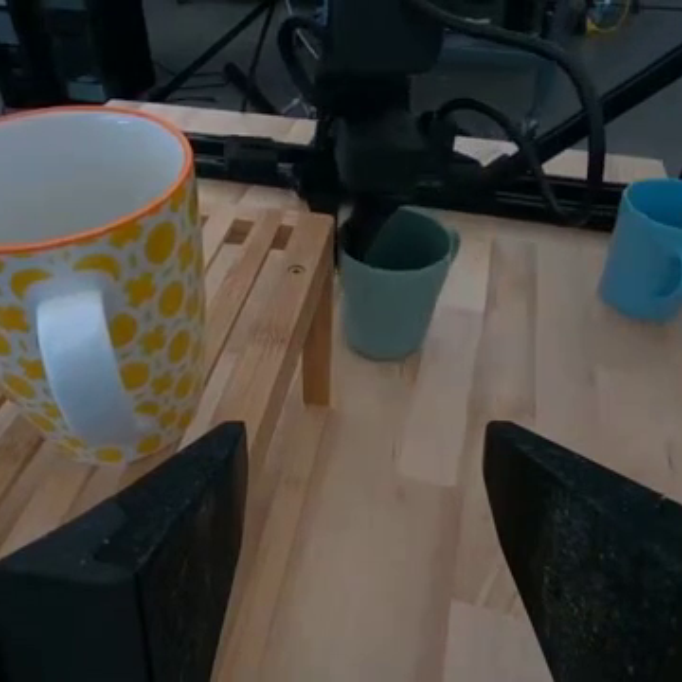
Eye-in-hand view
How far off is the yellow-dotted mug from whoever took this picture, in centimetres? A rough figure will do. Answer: Looks like 16 cm.
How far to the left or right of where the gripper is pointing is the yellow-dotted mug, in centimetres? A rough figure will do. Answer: Something like 7 cm to the left.
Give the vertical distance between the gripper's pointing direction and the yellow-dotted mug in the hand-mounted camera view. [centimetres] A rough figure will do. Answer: Approximately 2 cm up.
